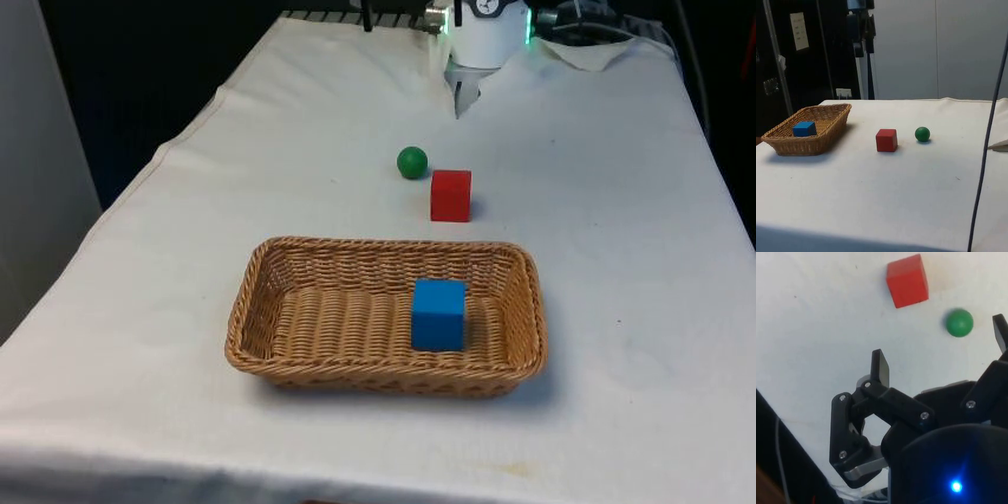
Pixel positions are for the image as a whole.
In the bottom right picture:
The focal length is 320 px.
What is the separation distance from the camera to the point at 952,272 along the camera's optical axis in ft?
1.55

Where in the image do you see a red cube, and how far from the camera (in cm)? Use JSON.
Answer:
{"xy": [908, 287], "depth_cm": 43.9}

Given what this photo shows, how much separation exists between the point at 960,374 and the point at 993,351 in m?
0.07

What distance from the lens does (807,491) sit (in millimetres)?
1154

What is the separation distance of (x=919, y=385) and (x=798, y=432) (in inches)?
12.56

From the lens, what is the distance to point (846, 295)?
510 mm

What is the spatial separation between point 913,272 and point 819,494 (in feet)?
3.17

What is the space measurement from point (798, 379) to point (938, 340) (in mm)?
288

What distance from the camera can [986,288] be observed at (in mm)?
483

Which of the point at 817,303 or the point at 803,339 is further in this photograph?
the point at 803,339

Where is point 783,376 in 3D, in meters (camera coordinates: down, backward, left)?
(-0.003, -0.641, 0.193)

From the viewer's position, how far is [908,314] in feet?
1.72

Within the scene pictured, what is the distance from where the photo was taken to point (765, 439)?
1051 mm

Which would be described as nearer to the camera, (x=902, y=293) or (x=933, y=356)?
(x=902, y=293)

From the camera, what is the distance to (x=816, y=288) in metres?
0.51

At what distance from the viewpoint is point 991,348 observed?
0.56 metres

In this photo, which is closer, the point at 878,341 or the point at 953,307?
the point at 953,307

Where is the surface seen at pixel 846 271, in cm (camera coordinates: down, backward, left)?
(-15.9, -48.4, 5.2)

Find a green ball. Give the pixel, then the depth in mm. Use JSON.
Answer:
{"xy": [959, 322], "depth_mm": 486}
